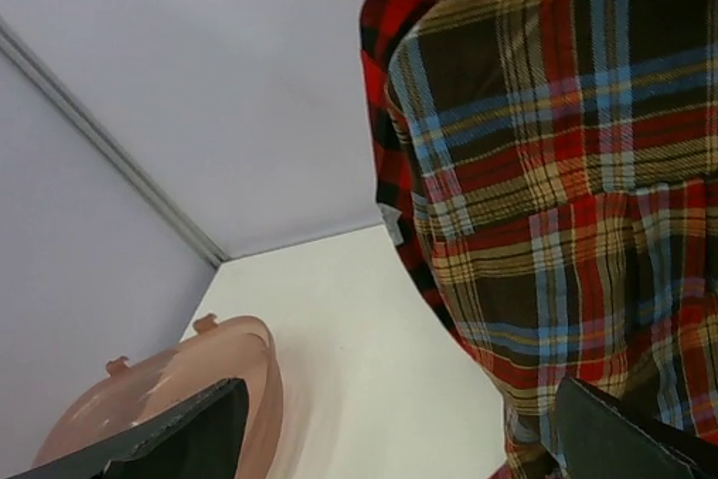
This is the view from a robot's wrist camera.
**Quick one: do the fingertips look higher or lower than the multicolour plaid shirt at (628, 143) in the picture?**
lower

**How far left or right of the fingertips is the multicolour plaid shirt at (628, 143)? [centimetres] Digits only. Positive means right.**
+14.3

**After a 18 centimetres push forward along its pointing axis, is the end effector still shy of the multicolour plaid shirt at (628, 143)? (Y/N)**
Y

